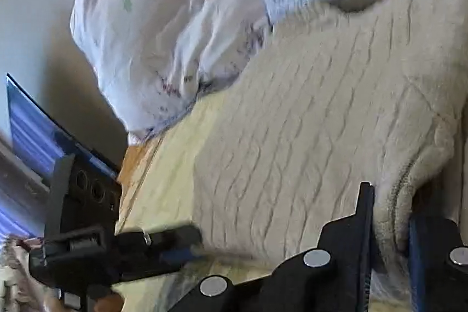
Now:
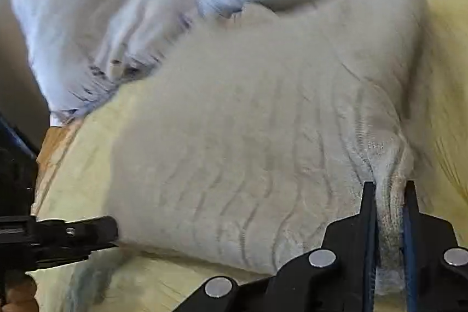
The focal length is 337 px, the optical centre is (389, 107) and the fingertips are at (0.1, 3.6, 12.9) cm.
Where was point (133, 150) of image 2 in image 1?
[210, 165]
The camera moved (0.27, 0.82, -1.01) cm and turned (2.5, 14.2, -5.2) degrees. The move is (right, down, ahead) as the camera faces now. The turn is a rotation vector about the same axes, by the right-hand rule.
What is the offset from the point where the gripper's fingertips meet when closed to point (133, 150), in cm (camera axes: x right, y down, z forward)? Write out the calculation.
In image 1: (210, 165)
Lens distortion: too large to triangulate
Depth by eye ≈ 18.4 cm
Right of the camera ≈ -17.9 cm
Down from the camera ≈ 3.0 cm
Offset = (right, down, depth) − fingertips = (-17.9, 3.0, 18.4) − (0.1, 3.6, 12.9) = (-18.0, -0.6, 5.5) cm
Between the fingers? no
